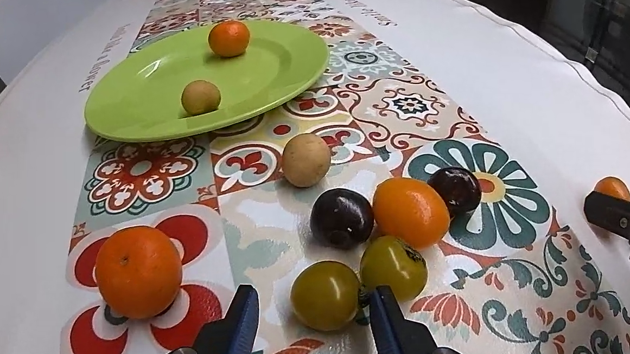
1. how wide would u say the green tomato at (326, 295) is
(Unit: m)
0.026 m, roughly.
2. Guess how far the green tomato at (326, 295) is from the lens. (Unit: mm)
I'd estimate 120 mm.
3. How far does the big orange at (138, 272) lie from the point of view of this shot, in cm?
Maybe 11.9 cm.
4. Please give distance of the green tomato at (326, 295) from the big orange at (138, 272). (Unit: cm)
approx 7.5 cm
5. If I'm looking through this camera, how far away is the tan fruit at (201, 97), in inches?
Approximately 8.4 in.
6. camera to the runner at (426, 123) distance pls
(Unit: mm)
225 mm.
